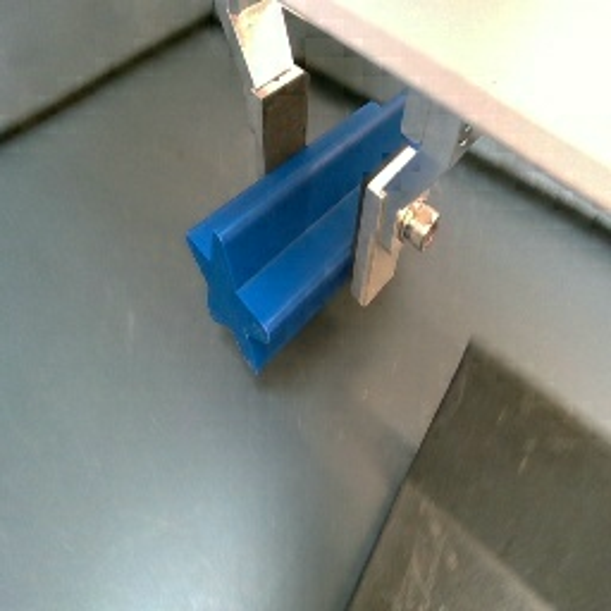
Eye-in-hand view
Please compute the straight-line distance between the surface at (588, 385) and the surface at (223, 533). Around 0.15 m.
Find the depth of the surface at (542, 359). Around 0.16 m.
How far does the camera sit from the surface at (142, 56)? Around 0.26 m.
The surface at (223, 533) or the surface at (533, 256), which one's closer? The surface at (223, 533).
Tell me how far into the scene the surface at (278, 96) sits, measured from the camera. Around 0.14 m.
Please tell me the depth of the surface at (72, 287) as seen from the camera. Around 0.17 m.
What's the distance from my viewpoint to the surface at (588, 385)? Around 0.15 m.
